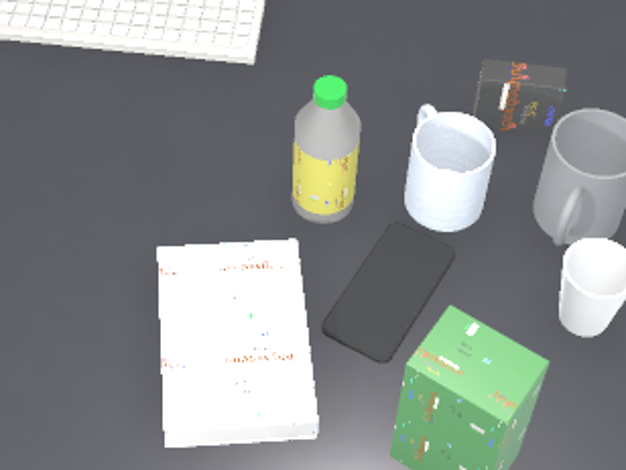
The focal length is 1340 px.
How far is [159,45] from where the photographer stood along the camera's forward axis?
1444 millimetres

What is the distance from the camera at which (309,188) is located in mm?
1288

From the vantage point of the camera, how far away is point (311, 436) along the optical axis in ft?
3.90

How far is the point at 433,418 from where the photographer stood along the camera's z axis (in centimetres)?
108.9

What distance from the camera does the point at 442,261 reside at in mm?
1297

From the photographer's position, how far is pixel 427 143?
4.354 ft

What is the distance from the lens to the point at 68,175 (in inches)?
53.19

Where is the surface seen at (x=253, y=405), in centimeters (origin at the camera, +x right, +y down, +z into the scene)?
(-5.3, 14.8, 117.2)

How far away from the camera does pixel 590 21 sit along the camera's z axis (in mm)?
1507

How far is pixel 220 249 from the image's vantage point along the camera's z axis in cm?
126.8
